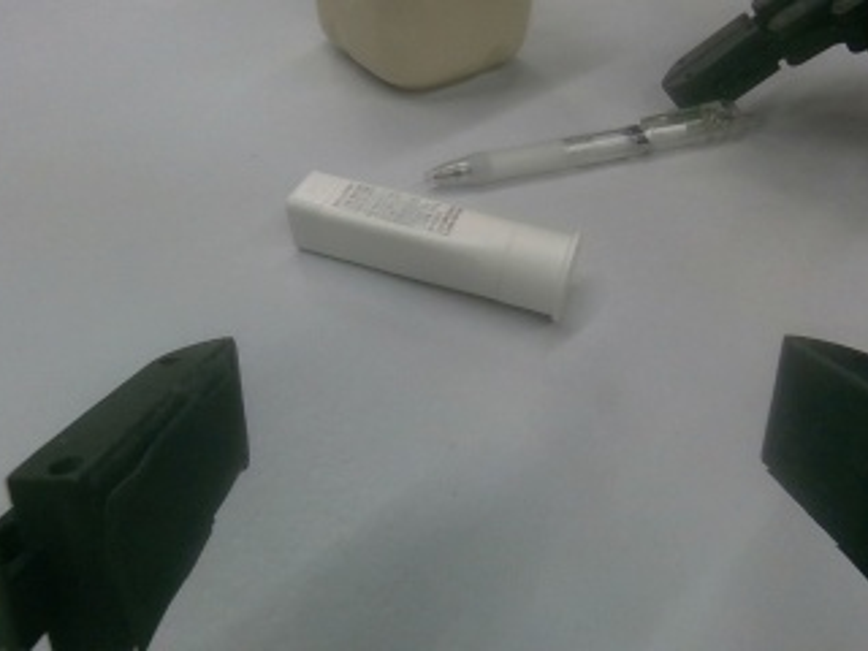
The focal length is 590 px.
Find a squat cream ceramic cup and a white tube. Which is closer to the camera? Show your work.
Squat cream ceramic cup: at (424, 44), depth ≈ 24.1 cm
White tube: at (378, 226), depth ≈ 17.5 cm
Comparison: 17.5 < 24.1
Closer: white tube
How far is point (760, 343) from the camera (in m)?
0.178
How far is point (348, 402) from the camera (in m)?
0.157
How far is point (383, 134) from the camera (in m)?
0.240
